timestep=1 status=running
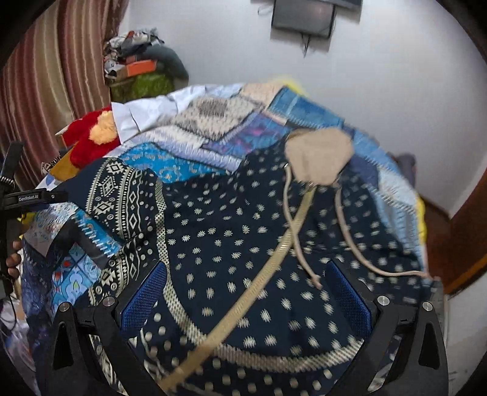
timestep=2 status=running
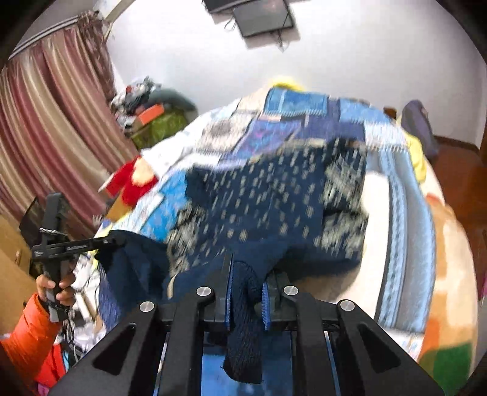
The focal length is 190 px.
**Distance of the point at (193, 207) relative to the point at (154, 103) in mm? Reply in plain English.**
They're about 1458 mm apart.

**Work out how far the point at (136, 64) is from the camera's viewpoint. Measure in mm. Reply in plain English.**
Looks like 1327 mm.

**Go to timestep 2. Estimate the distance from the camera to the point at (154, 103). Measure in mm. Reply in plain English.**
1364 mm from the camera.

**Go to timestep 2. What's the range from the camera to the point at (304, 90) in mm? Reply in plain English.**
That's 1242 mm.

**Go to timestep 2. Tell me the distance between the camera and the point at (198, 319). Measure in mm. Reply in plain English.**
Around 62 mm.

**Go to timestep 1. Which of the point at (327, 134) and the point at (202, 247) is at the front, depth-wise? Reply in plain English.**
It looks like the point at (202, 247) is nearer.

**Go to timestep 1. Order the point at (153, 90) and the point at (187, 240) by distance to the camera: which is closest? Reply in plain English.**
The point at (187, 240), by the look of it.

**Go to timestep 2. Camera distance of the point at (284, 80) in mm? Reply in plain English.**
Maybe 1232 mm.

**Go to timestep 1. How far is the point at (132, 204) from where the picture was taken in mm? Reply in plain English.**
That's 294 mm.

